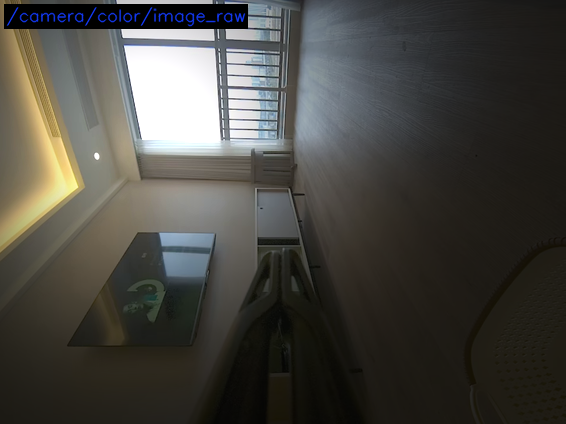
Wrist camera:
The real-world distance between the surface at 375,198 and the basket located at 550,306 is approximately 2.9 ft.
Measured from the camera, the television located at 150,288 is 7.1 ft away.
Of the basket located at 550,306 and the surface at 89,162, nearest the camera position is the basket located at 550,306.
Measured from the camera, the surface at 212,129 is 13.1 ft away.
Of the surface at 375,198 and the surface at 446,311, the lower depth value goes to the surface at 446,311.
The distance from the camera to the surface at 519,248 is 1.8 ft.
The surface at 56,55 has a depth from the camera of 9.6 ft.
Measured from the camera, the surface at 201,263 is 7.8 ft away.
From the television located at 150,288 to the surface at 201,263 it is 1.4 ft.
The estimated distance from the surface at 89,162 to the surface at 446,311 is 12.8 ft.
